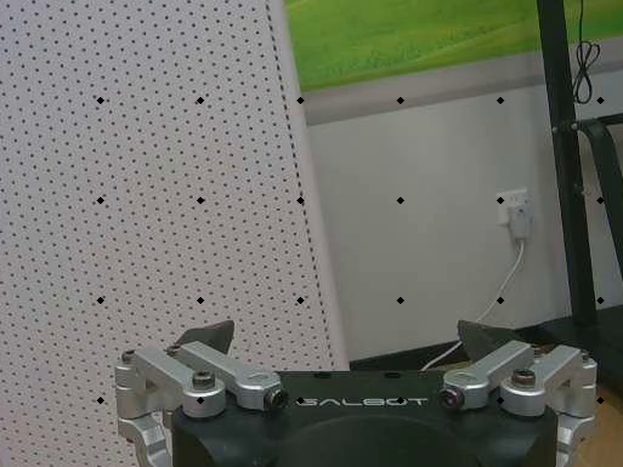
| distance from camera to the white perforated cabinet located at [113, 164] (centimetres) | 68 |
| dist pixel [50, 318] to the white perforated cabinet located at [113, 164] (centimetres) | 25 |
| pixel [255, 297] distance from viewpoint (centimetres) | 72 |
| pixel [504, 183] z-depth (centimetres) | 124 |
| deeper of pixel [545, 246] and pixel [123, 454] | pixel [545, 246] |
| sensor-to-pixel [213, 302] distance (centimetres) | 71 |
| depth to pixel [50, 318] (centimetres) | 71 |
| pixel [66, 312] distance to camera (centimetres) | 71 |
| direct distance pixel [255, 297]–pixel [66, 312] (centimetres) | 28 |
